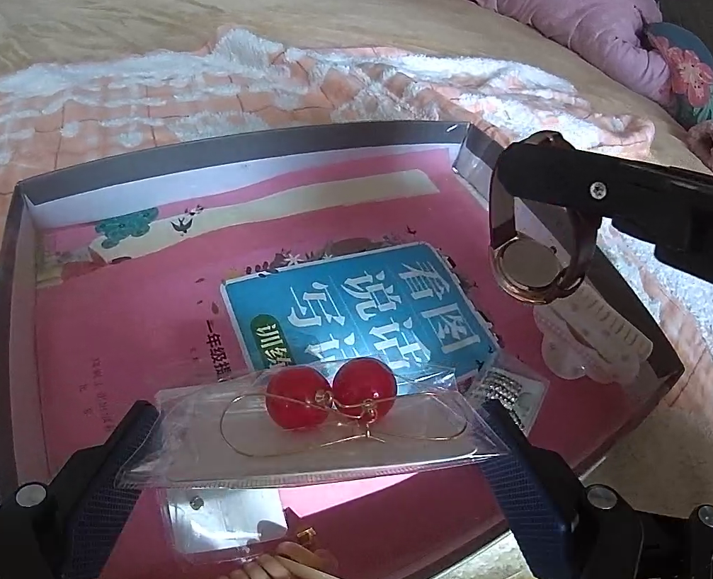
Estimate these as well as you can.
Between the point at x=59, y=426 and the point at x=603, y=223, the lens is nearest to the point at x=59, y=426.
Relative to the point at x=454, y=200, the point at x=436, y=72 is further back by 6.4 in.
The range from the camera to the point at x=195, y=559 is 4.8 in.
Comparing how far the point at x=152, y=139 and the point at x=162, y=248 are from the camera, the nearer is the point at x=162, y=248.
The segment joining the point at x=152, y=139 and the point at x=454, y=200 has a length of 8.7 in.
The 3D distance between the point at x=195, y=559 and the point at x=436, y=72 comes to 19.9 in.
